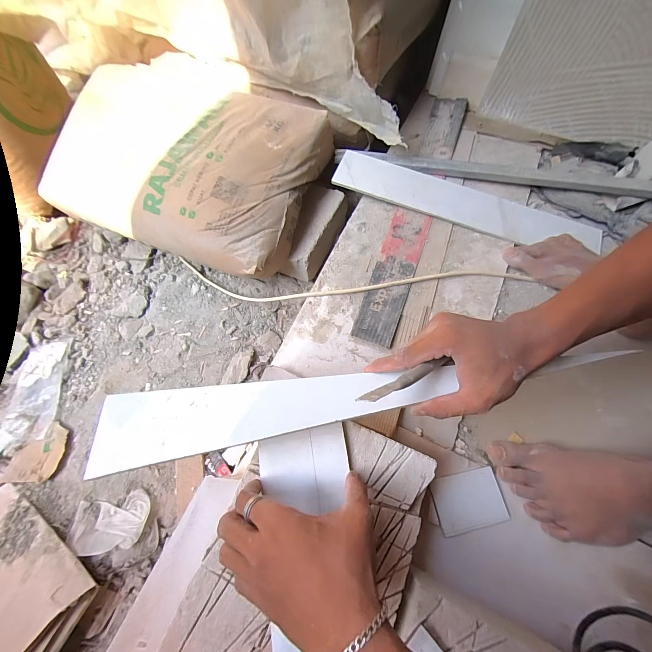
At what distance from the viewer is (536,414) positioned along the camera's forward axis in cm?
43.7

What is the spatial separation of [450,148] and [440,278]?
0.319 meters

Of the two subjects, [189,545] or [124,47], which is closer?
[189,545]

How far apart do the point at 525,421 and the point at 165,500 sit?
60.0 cm

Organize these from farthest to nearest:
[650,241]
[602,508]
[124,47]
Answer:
[124,47]
[602,508]
[650,241]

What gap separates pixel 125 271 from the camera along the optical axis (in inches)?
28.72

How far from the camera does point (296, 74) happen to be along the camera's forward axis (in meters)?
0.540

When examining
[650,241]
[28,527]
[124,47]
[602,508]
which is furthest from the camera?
[124,47]

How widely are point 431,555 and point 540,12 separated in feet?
2.936

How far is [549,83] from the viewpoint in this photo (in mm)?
573

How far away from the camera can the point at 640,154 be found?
559 millimetres

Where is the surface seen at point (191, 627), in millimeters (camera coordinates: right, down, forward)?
(-129, 291, 283)

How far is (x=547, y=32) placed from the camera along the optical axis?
53.6 centimetres

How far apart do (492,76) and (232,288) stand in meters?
0.709

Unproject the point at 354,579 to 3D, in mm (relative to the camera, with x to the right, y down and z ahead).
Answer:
(20, 182, 211)

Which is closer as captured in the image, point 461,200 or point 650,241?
point 650,241

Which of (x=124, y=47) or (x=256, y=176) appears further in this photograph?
(x=124, y=47)

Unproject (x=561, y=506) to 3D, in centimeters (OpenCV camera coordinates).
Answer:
(29.0, 22.1, 36.1)

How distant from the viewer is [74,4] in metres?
0.543

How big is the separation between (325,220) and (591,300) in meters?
0.464

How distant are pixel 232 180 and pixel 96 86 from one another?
0.456 meters

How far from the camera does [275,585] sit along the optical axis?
224mm

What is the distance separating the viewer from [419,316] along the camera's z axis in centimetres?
47.9
